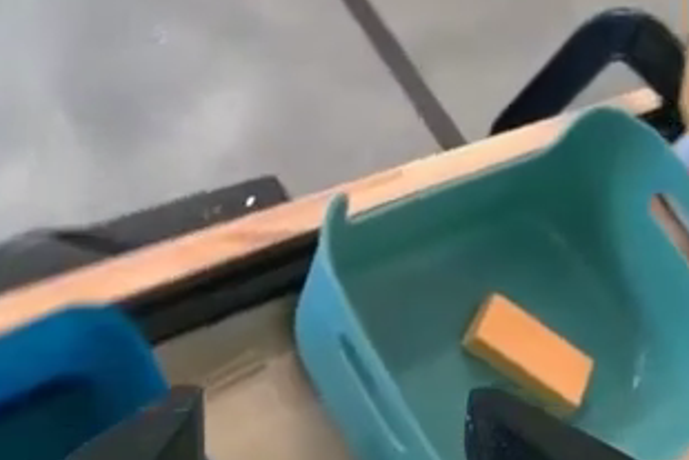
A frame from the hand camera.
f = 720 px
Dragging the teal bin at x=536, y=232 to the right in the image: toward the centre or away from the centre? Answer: Away from the centre.
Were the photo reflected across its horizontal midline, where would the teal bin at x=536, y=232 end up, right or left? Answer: Right.
